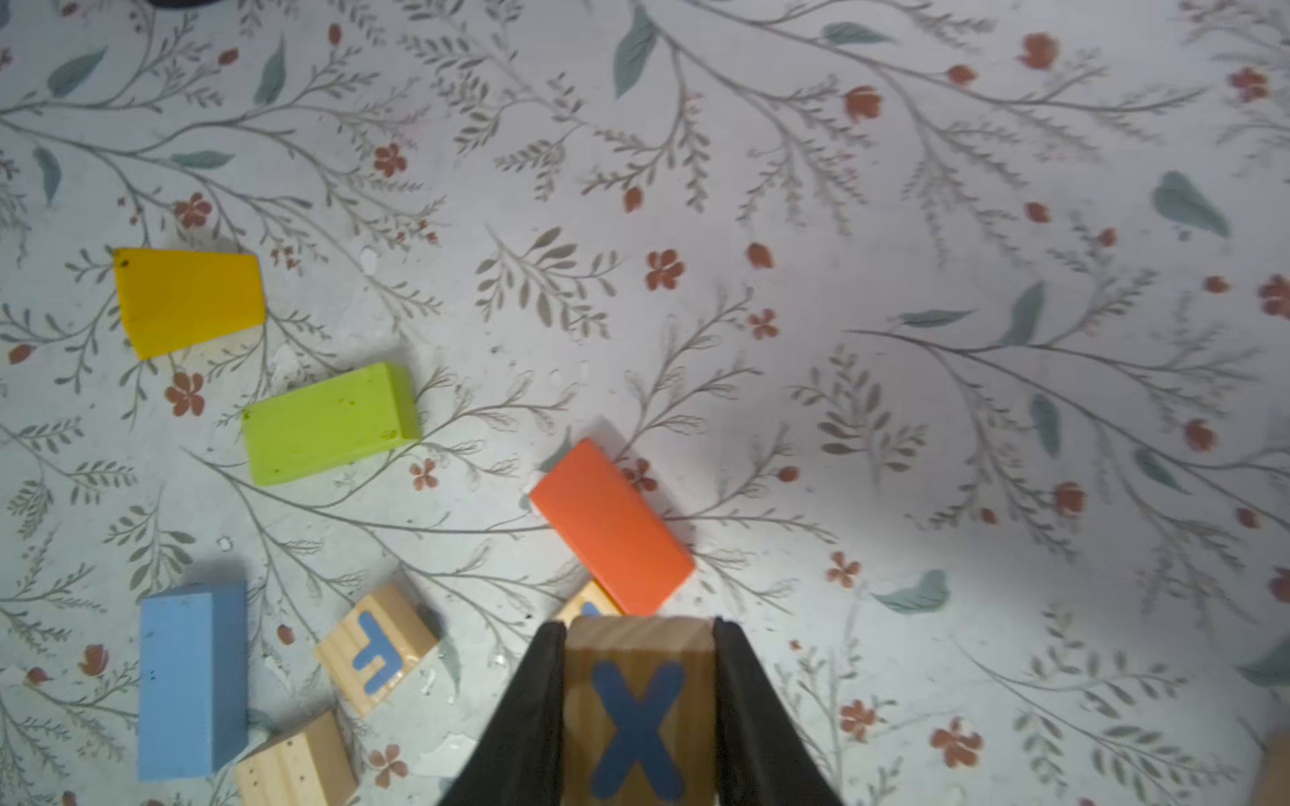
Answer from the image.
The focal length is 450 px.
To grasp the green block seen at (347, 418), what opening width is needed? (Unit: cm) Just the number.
3.1

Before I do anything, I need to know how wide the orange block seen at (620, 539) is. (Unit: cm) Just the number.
3.0

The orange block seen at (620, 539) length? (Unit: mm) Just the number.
59

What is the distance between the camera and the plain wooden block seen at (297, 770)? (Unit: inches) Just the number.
6.3

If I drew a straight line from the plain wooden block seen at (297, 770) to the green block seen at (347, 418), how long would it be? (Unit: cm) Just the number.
11.9

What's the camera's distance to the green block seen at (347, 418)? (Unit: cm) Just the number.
17.1

